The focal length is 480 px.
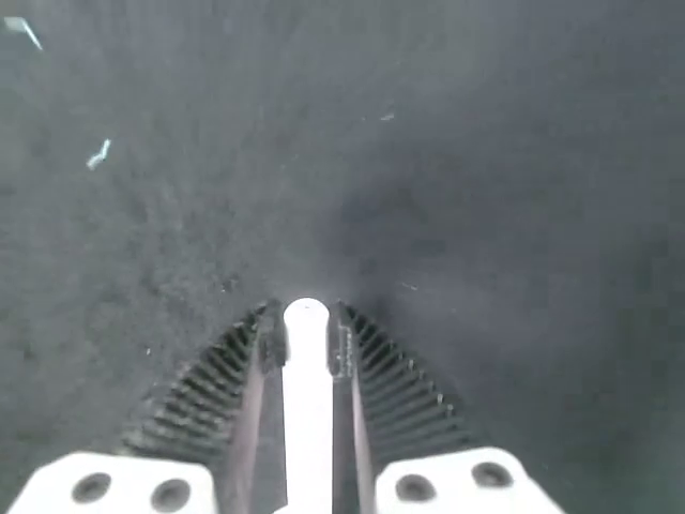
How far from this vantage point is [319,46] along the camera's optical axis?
12.7cm

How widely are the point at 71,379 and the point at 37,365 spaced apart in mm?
11

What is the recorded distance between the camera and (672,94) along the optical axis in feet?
0.421

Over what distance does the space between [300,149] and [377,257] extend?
0.124 ft

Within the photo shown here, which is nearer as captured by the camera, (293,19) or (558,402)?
(293,19)

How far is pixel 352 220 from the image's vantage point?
13.9 centimetres

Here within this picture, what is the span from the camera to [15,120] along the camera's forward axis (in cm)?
13.4

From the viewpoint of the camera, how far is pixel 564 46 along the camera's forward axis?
125 mm

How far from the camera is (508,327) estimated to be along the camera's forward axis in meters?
0.147

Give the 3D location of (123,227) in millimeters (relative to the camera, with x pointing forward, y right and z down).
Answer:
(145, -64, -7)

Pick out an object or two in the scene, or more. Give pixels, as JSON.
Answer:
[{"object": "white stick", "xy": [307, 365]}]

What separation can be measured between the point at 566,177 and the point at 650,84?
3.1cm

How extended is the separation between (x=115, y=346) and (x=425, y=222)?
4.13 inches

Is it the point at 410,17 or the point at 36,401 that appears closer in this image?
the point at 410,17

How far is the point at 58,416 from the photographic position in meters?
0.163

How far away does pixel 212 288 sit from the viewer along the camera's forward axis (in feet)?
0.491

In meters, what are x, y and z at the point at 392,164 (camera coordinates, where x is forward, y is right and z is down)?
(0.134, 0.015, -0.024)

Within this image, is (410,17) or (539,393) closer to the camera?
(410,17)
